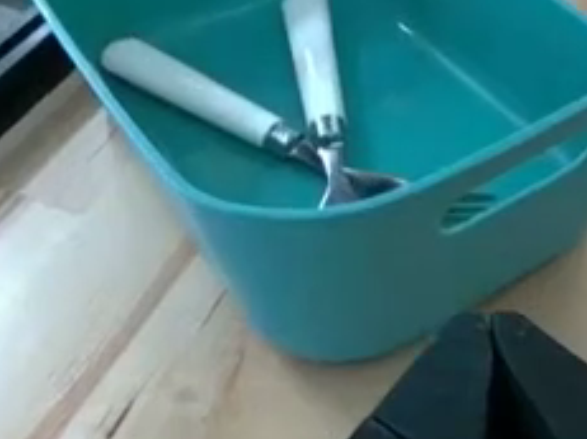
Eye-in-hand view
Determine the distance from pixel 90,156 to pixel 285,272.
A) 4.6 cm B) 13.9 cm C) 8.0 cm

B)

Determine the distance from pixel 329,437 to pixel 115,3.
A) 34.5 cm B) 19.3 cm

B)

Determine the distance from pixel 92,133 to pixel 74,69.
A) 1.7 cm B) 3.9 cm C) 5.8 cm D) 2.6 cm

B)

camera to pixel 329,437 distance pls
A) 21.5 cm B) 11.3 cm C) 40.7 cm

A)

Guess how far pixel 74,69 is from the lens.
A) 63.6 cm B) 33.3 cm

B)

